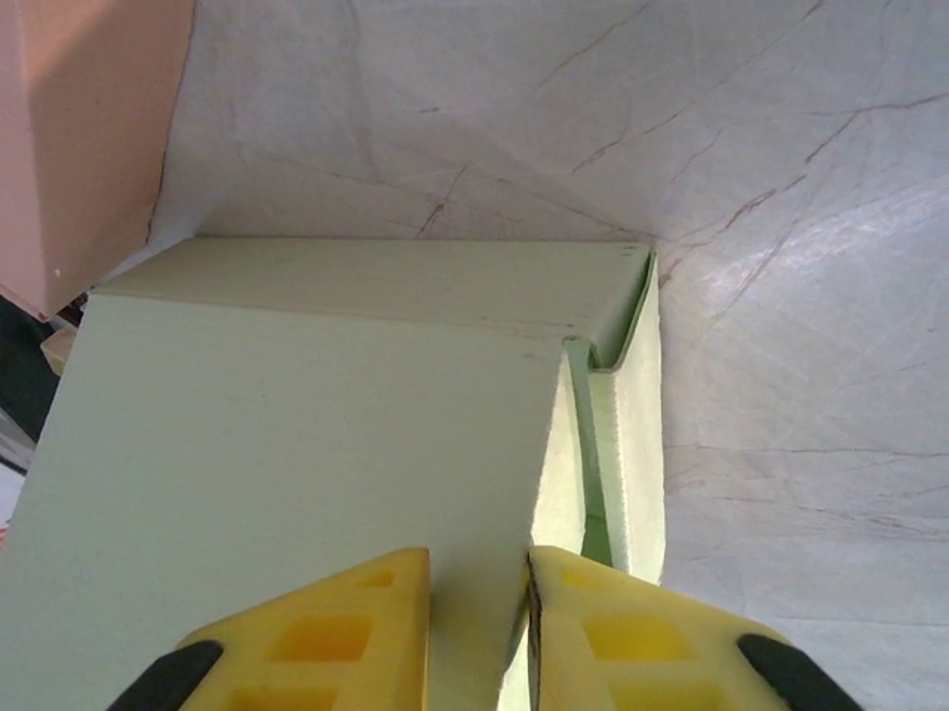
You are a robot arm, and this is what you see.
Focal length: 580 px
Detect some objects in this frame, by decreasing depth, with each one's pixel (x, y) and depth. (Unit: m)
light green cardboard box: [235, 424], 0.128 m
pink box: [88, 88], 0.118 m

